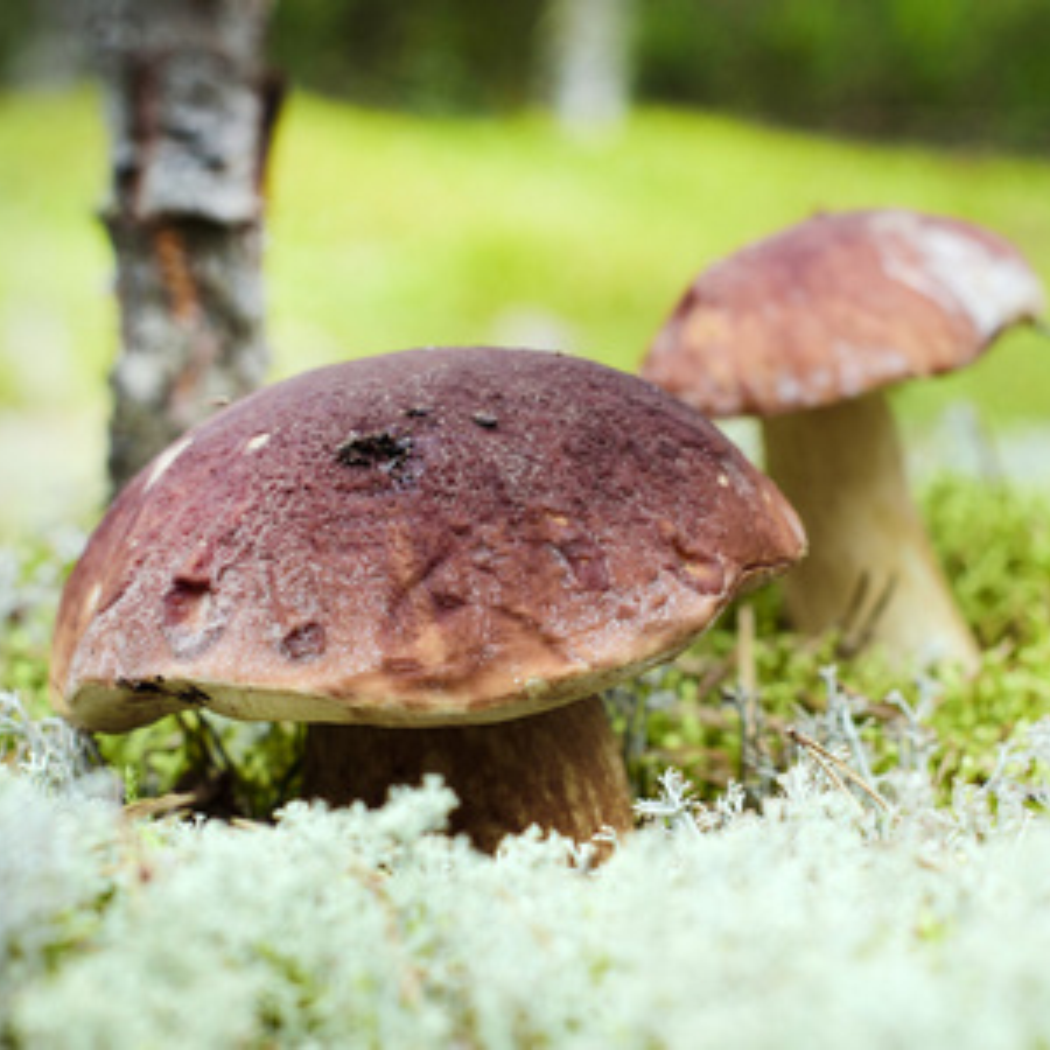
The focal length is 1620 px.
Calculate the distance from the second mushroom near (834, 400) to the small mushroom cap near (414, 547). (in m) Reply in plain English.
approx 0.121 m
Report the depth value at the second mushroom near (834, 400). (in m) Reply in plain English.
Roughly 0.338 m.
Is the small mushroom cap near (414, 547) nearer than 0.14 m to the camera or not?
Nope.
Where along the depth axis is the spot at pixel (757, 393), counting from the camera in m? Reply in plain English.
I'd estimate 0.339 m.
